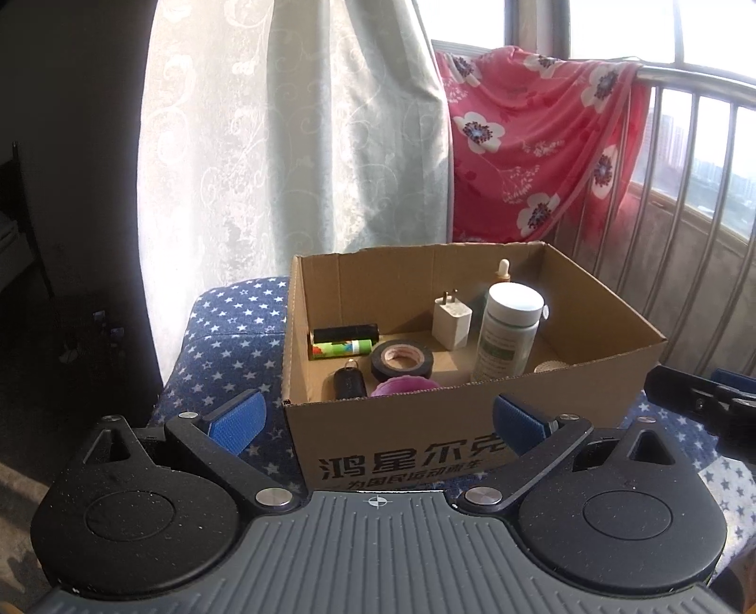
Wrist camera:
**How do I get the white-capped bottle at column 513, row 305 to the location of the white charger plug at column 452, row 316? Answer in camera directions: left/right, up/down, forward/back.**
left 3.2 centimetres, down 1.0 centimetres, forward 9.6 centimetres

**Estimate the width of the white charger plug: is it below 2 centimetres? (Y/N)**
N

